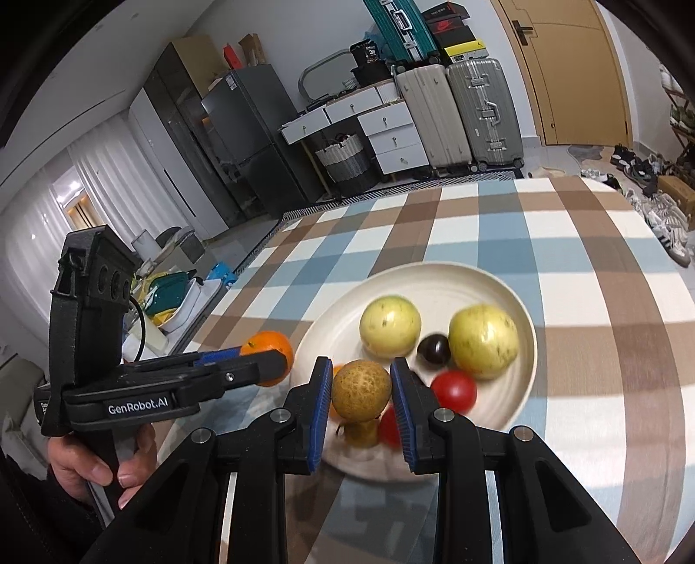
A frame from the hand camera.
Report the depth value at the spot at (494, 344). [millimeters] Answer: About 146 millimeters
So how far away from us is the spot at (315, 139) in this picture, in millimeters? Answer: About 2023 millimeters
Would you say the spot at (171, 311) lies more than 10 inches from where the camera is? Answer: Yep
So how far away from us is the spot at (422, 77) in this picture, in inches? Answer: About 46.8 inches
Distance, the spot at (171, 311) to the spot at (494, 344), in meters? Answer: About 0.895 meters
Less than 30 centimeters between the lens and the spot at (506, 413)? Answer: Yep
